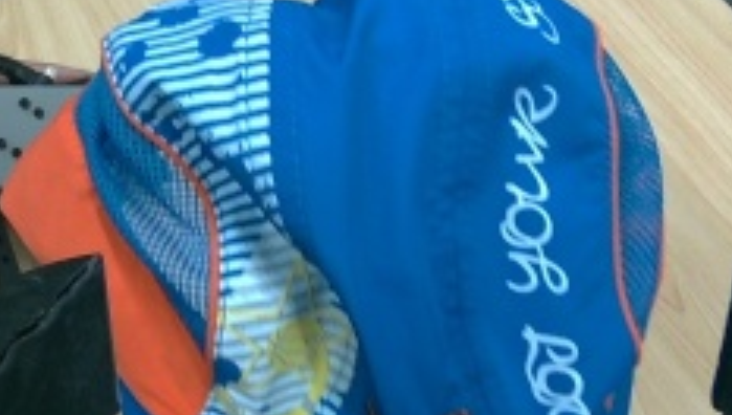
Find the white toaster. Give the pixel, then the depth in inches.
white toaster not visible

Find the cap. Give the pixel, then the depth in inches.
x=428, y=253, 5.7 inches

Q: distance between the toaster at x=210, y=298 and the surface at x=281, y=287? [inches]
no toaster visible

